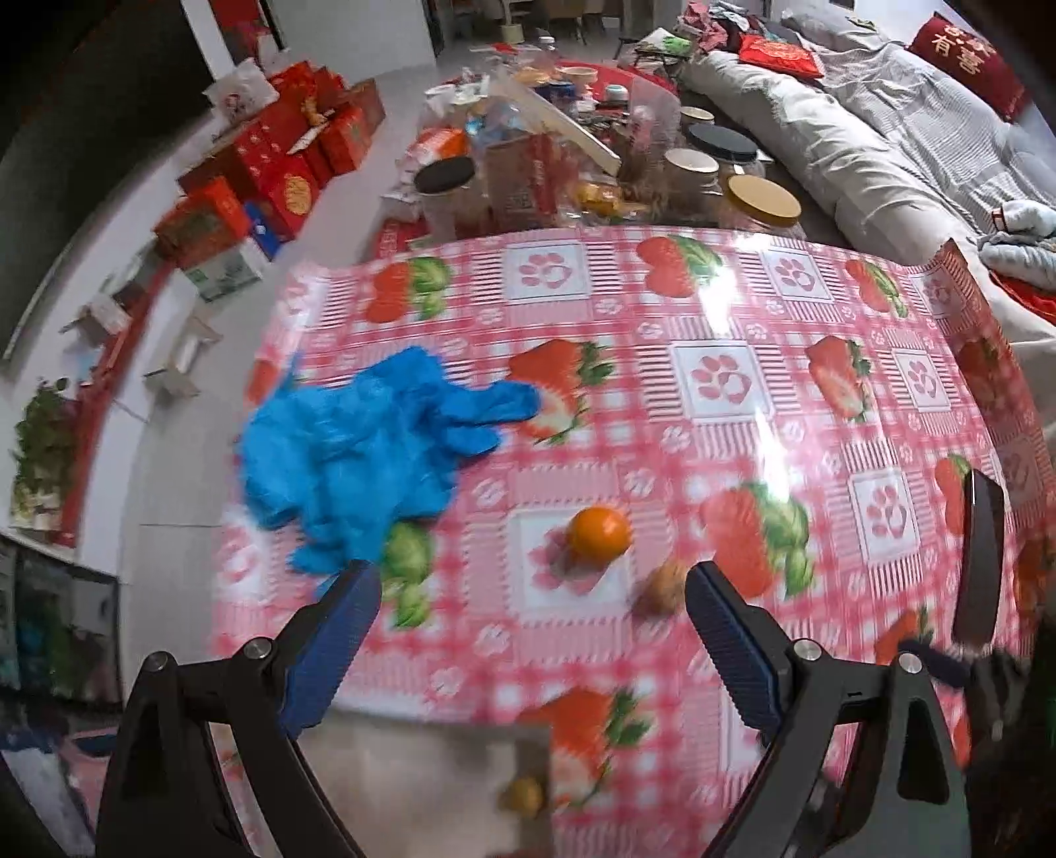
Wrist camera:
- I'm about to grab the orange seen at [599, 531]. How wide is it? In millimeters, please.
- approximately 37 mm
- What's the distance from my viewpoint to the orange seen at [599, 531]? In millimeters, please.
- approximately 218 mm
